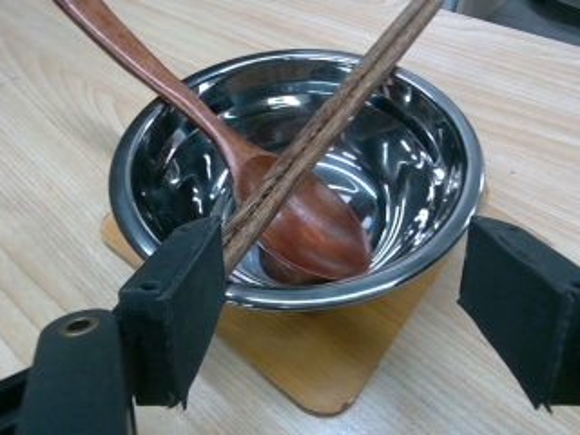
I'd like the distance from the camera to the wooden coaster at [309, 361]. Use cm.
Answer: About 14.2 cm.
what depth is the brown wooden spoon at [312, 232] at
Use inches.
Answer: About 5.9 in.
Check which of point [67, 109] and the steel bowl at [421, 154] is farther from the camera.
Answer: Point [67, 109].
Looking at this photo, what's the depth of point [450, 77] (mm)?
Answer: About 256 mm.
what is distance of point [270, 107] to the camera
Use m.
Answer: About 0.193 m.
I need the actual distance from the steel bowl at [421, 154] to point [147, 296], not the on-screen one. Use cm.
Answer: About 12.8 cm.
